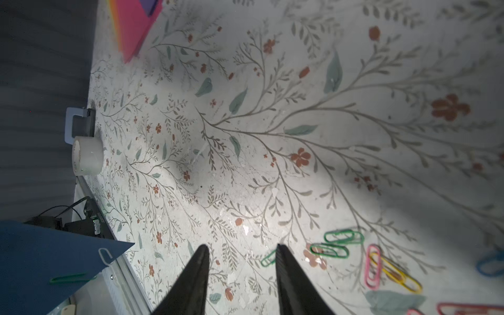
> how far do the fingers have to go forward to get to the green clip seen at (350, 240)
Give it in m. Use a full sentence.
Counting only the direction the gripper points, the green clip seen at (350, 240) is ahead of the jaw tips by 0.028 m.
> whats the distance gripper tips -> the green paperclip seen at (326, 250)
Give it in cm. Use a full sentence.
The gap from the gripper tips to the green paperclip seen at (326, 250) is around 8.1 cm.
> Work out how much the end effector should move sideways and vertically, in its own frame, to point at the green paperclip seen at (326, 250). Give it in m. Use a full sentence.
The sideways and vertical offset from the gripper's axis to the green paperclip seen at (326, 250) is 0.064 m right and 0.037 m down.
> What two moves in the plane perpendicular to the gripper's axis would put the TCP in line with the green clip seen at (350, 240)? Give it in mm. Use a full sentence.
Aligning the claw with the green clip seen at (350, 240) in gripper coordinates takes 78 mm right and 22 mm down.
